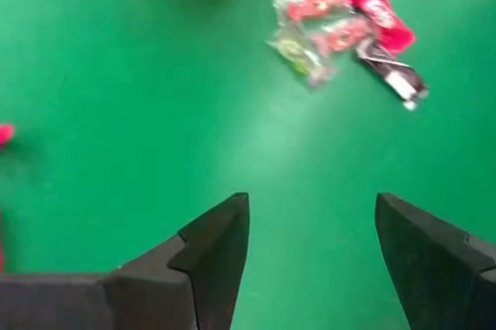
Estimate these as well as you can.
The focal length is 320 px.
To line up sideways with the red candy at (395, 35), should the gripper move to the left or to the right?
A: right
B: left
A: right
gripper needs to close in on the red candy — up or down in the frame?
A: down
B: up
B: up
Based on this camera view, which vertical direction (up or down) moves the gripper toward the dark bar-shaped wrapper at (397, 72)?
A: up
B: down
A: up
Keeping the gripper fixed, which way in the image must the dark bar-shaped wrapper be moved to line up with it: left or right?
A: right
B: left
B: left
